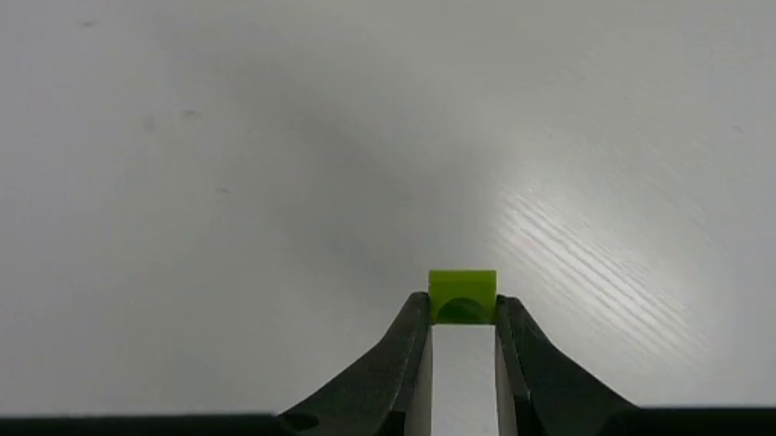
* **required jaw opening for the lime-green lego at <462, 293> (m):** 0.015
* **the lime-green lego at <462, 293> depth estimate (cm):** 14.1
